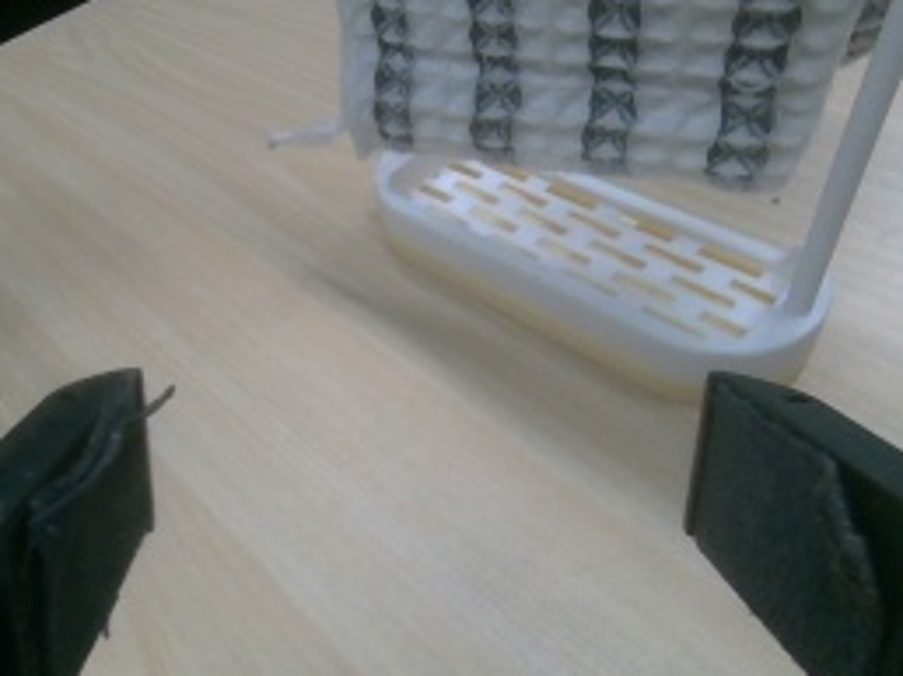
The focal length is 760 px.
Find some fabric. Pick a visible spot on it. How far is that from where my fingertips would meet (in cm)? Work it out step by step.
Where the fingertips would meet: pixel (409, 404), depth ~ 11.2 cm
Fabric: pixel (558, 54), depth ~ 20.3 cm
Forward = object depth - fingertip depth = 20.3 - 11.2 = 9.1 cm
Right of the fingertips ~ 4.7 cm
Down from the fingertips ~ -8.9 cm
Straight-line distance = sqrt(forward**2 + right**2 + down**2) = sqrt(9.1**2 + 4.7**2 + (-8.9)**2) = 13.6 cm
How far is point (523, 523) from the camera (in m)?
0.22
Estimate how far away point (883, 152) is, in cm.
29.4
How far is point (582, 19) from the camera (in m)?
0.19
